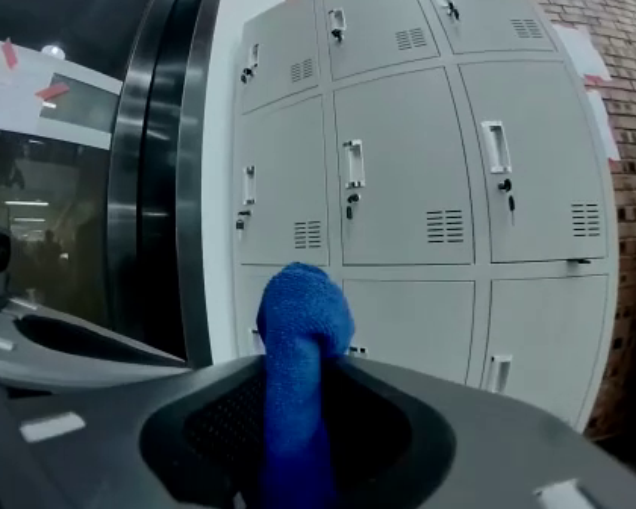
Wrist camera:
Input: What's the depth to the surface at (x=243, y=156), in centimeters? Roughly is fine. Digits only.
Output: 61
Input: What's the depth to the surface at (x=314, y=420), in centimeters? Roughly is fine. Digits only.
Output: 8
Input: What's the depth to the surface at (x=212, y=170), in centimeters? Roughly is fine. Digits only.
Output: 60
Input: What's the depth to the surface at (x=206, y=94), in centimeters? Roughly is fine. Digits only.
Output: 55
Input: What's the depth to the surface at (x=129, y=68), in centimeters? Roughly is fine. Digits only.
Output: 48
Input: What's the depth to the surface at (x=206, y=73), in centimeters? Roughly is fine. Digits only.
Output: 52
